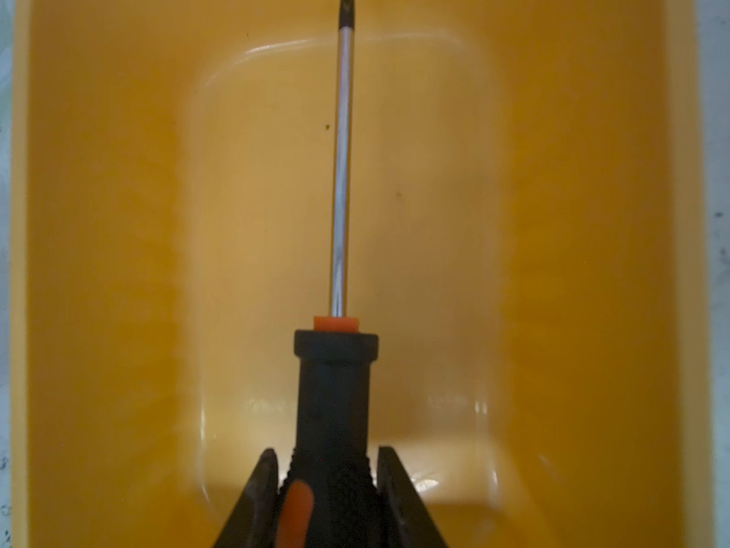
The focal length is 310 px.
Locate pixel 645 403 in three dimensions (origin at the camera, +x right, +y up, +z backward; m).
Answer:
(0.062, -0.027, -0.075)

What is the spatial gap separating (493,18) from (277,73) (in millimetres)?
87

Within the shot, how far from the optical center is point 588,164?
0.298 ft

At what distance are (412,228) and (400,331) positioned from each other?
0.137 feet

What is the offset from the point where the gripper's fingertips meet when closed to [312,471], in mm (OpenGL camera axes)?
(-1, 6, 15)

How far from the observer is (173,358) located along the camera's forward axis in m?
0.13

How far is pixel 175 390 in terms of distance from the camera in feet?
0.41

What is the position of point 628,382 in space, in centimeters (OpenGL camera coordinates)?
(6.1, -2.4, -7.9)

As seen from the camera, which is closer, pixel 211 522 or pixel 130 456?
pixel 130 456

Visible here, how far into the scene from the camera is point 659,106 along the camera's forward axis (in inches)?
2.86

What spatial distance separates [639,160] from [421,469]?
0.397 feet

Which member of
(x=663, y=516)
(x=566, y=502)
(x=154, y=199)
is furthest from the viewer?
(x=154, y=199)

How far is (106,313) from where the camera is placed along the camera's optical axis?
0.314ft

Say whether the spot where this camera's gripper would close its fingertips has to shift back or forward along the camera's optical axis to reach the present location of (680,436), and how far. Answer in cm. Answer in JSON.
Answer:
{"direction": "back", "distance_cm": 2.2}

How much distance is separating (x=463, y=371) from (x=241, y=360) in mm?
98

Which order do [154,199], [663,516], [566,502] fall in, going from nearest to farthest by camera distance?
[663,516] → [566,502] → [154,199]

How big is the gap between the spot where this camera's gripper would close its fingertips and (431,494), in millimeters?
66

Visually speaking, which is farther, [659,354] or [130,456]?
[130,456]

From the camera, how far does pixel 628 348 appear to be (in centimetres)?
7.9

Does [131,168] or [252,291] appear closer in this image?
[131,168]

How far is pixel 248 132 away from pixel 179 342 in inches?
3.73

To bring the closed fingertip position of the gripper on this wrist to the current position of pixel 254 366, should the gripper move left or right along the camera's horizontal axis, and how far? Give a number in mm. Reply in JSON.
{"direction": "left", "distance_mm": 39}

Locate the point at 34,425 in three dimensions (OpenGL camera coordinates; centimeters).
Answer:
(-9.2, -3.9, -7.4)

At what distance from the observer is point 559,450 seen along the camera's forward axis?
10.2 centimetres

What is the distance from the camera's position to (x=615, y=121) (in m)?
0.08

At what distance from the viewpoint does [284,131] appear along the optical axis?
137 millimetres

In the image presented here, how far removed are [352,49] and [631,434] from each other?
12.6cm
